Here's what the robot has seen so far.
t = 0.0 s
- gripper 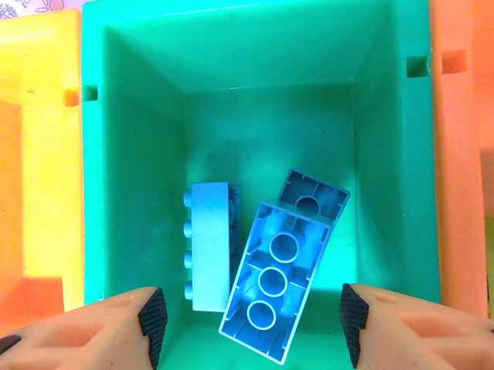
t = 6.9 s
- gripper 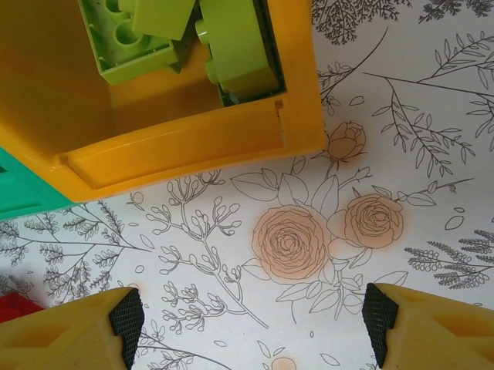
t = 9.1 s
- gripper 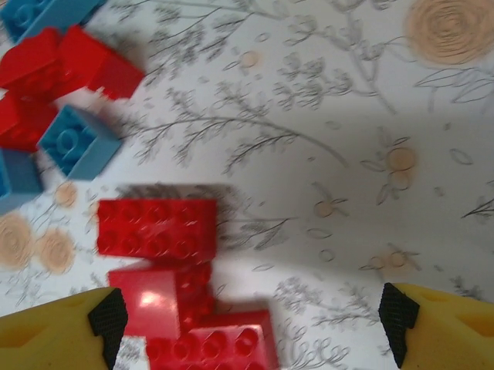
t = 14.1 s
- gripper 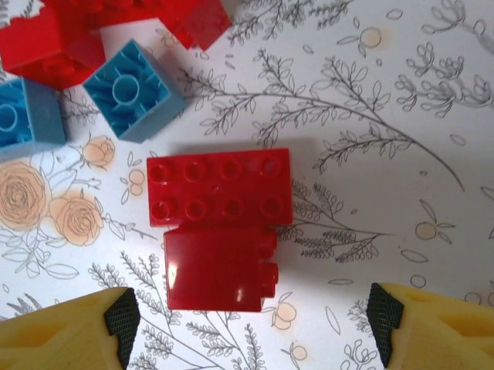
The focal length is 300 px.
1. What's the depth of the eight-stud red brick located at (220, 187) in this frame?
~129 mm
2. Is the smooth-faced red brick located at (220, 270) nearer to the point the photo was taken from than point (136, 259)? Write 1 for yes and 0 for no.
1
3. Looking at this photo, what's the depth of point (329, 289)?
~140 mm
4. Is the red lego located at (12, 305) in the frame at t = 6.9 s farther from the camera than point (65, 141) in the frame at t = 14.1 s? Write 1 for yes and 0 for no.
1
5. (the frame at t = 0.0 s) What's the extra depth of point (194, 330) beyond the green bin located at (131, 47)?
~52 mm
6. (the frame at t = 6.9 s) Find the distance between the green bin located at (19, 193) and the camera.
~145 mm
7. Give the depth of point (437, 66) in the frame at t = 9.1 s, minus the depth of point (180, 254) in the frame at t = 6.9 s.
-31 mm
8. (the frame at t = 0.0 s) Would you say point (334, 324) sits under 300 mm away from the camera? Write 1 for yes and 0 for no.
1
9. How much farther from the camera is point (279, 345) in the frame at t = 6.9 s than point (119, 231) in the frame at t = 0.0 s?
40 mm
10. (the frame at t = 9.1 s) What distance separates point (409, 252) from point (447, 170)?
~40 mm
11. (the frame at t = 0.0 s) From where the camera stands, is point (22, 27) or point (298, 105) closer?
Point (22, 27)
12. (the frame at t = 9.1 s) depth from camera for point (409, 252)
~136 mm
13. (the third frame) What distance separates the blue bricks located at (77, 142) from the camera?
~168 mm
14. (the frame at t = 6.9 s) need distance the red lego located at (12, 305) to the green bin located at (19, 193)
~93 mm
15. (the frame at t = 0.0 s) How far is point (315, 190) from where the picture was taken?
~150 mm
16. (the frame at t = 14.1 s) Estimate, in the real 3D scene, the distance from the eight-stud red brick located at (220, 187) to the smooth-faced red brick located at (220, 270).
~34 mm
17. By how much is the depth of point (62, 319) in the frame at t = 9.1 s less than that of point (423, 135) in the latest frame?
61 mm
